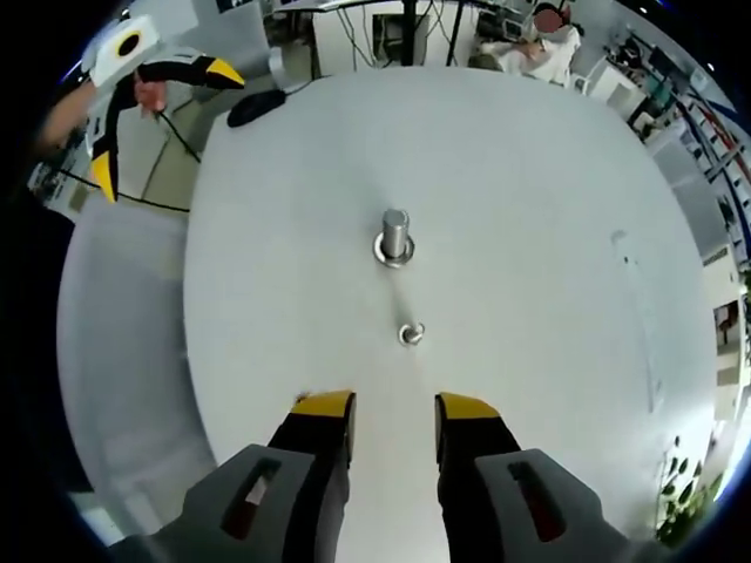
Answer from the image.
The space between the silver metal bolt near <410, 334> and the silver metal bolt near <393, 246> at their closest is 4.9 cm.
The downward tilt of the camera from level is 73°.
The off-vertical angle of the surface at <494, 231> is 90°.
